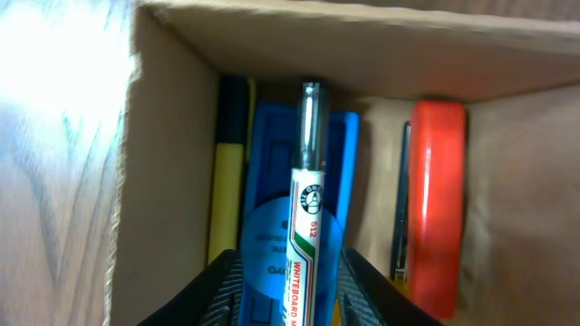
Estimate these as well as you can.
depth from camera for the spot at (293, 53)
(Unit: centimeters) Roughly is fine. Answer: About 10 centimetres
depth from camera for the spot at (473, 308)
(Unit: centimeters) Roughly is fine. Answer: About 14 centimetres
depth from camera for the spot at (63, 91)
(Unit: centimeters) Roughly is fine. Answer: About 17 centimetres
